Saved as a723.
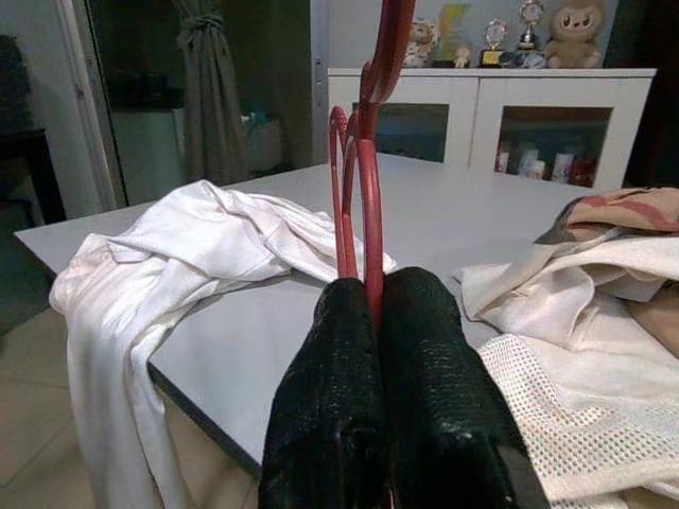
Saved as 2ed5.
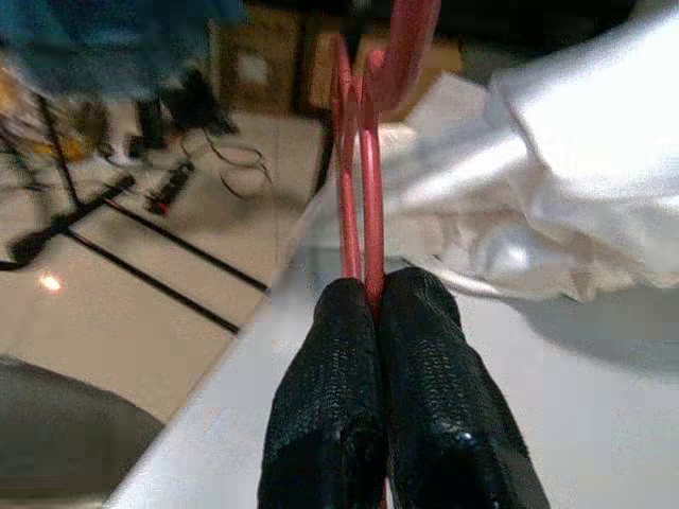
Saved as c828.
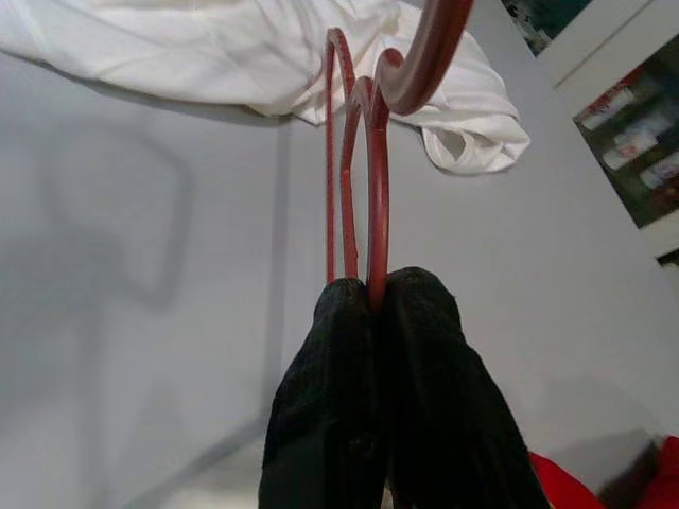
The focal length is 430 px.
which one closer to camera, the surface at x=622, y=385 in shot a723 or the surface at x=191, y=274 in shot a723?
It's the surface at x=622, y=385 in shot a723.

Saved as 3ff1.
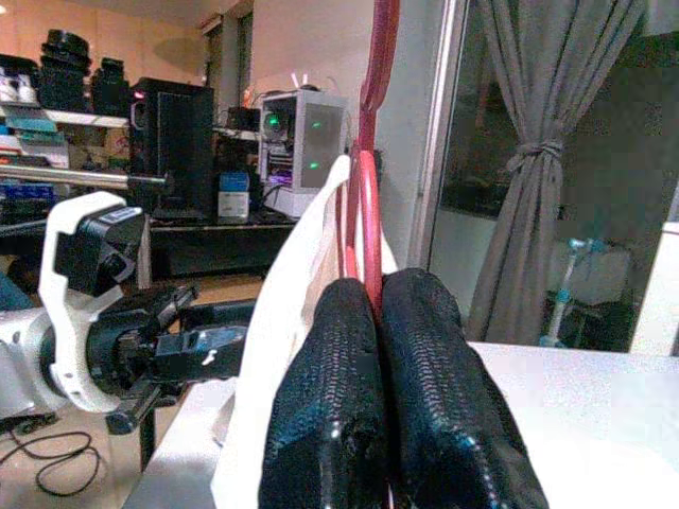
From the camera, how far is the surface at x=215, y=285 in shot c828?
It's roughly 8.2 inches from the lens.

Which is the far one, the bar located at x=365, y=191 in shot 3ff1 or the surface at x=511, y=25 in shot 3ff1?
The surface at x=511, y=25 in shot 3ff1, by depth.

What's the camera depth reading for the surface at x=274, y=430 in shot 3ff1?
Estimated at 2.4 inches.

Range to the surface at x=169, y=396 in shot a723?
Around 11.9 inches.

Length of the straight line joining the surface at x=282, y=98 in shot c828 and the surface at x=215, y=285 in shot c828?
approx 5.3 inches

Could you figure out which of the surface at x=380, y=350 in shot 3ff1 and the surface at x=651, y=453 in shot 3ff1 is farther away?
It would be the surface at x=651, y=453 in shot 3ff1.

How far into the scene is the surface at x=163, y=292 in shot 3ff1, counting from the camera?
Roughly 10.1 inches from the viewpoint.

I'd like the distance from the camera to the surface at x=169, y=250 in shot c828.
It's roughly 8.1 inches from the lens.

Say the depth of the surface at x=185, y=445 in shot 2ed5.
Its depth is about 7.1 inches.

